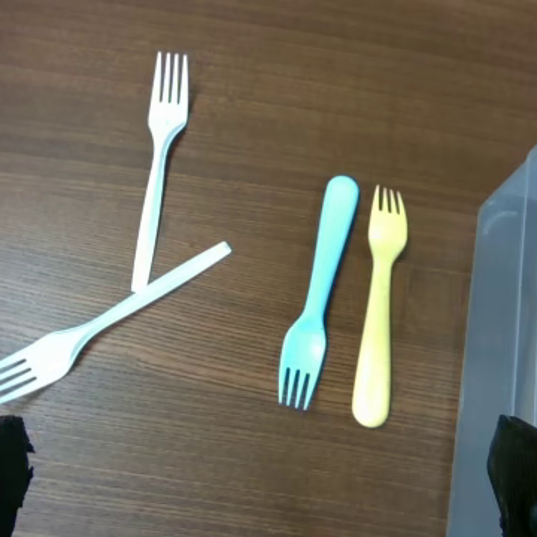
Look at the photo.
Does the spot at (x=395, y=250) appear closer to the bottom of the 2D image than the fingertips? No.
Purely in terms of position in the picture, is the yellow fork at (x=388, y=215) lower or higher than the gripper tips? In the picture, the yellow fork at (x=388, y=215) appears higher than the gripper tips.
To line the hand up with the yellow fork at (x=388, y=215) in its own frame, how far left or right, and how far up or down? The gripper should go 8.4 centimeters right and 3.7 centimeters down.
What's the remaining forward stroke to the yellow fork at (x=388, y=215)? Around 23.3 centimeters to go.
